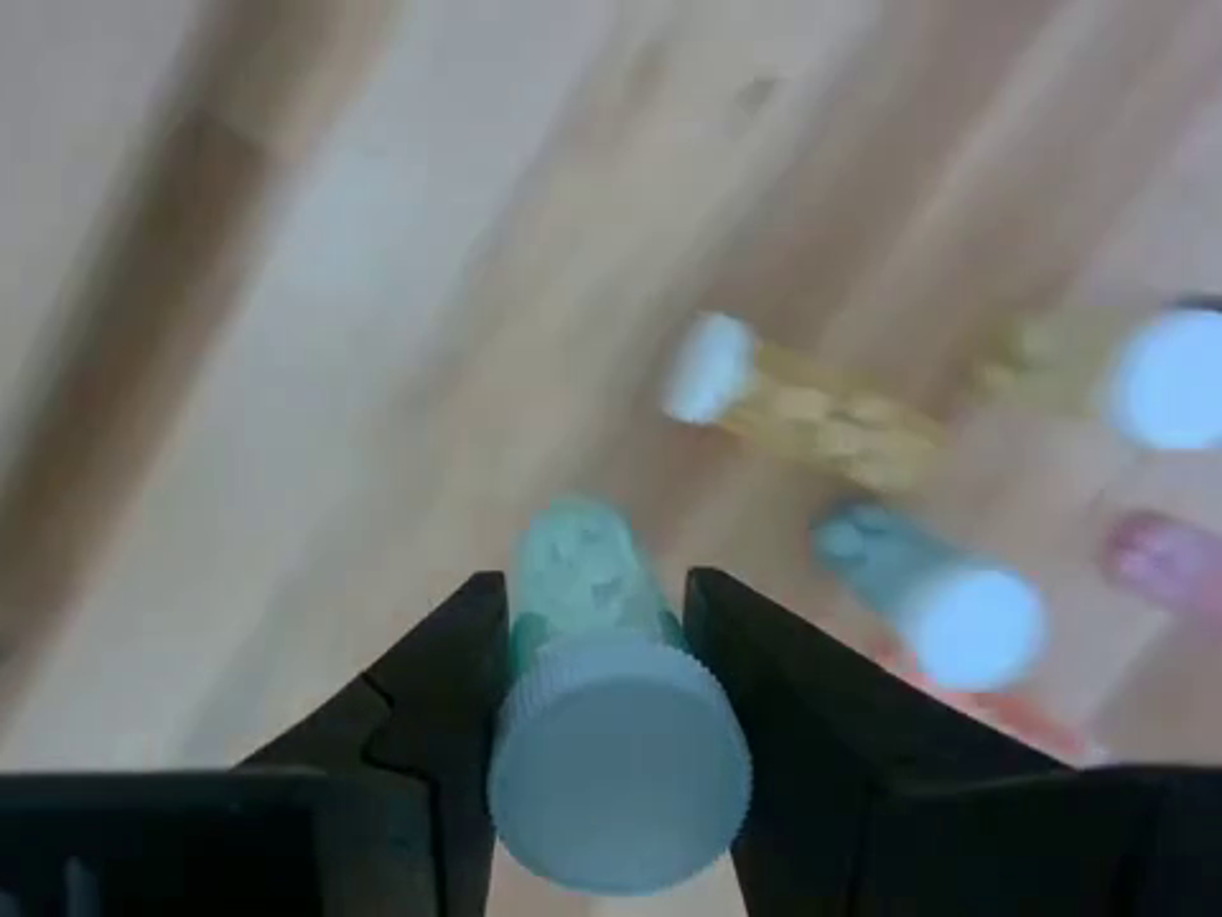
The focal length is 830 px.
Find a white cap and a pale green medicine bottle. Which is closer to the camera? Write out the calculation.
White cap: pixel (617, 755), depth: about 7.3 cm
Pale green medicine bottle: pixel (581, 566), depth: about 10.0 cm
Compare the depths: 7.3 < 10.0
Closer: white cap
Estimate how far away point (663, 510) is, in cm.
22.0
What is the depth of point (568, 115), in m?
0.196
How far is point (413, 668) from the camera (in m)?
0.076
